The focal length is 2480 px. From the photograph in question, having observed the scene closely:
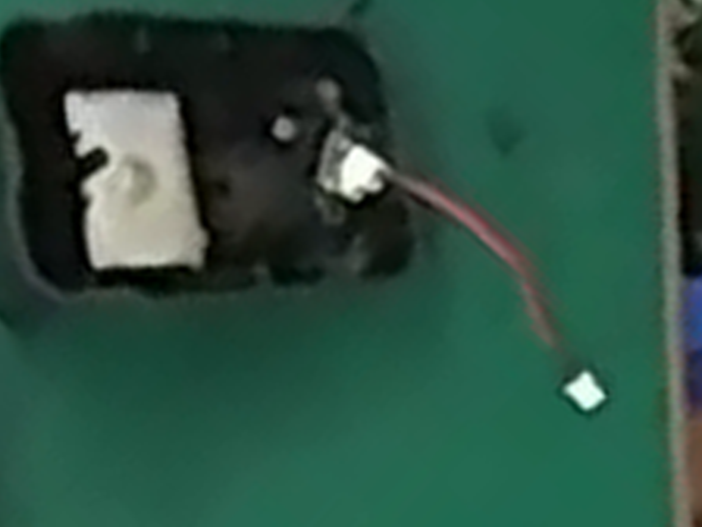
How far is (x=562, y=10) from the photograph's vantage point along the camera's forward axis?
416 mm

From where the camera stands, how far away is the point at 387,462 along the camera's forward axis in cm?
39.0

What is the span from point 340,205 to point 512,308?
32 millimetres

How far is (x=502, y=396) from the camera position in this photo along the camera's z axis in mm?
395

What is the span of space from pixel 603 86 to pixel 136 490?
102 millimetres

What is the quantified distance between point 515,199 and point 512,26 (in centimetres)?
2.9

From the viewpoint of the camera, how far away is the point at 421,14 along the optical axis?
413 millimetres

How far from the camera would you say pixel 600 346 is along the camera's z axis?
1.314ft

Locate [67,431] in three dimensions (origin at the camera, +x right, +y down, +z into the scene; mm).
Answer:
(-44, 26, 382)

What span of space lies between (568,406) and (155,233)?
0.071 metres

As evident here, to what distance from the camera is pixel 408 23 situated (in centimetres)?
41.3

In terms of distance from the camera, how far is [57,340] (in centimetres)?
38.5

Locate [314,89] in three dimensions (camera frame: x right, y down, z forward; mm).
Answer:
(-6, -27, 394)

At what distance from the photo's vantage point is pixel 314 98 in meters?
0.394

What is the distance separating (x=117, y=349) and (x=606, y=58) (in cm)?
9.5

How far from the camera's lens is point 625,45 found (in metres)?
0.415

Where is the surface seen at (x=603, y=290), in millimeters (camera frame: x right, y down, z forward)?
(40, 4, 403)
